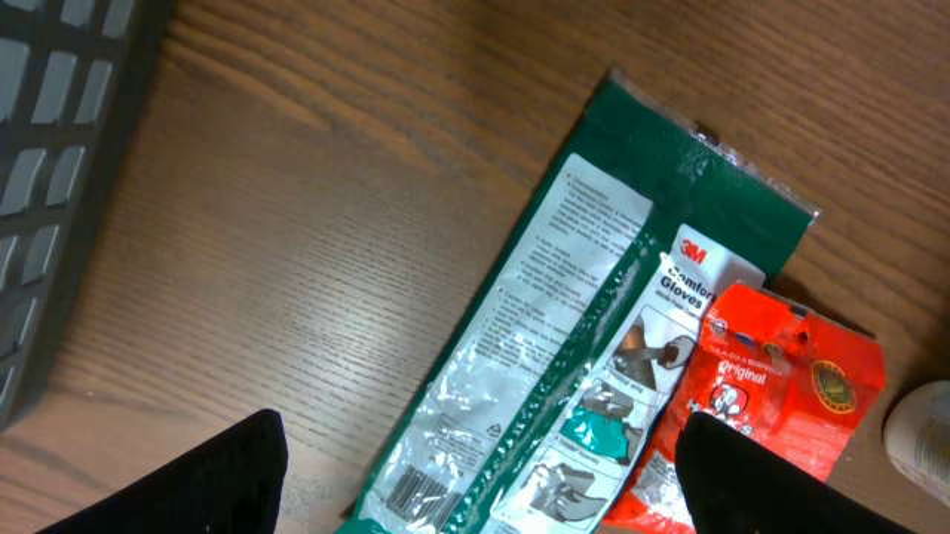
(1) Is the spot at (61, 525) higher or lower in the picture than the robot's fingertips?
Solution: Lower
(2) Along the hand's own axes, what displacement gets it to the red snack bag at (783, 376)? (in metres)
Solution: Right: 0.159 meters, down: 0.088 meters, forward: 0.129 meters
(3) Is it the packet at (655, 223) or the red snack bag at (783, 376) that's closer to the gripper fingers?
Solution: The packet
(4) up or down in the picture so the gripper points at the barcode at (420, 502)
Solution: Down
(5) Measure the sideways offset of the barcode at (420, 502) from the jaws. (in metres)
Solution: Left: 0.033 meters
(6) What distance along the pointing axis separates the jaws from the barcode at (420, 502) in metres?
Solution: Around 0.120 meters
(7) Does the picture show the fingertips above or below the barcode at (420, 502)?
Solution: Above
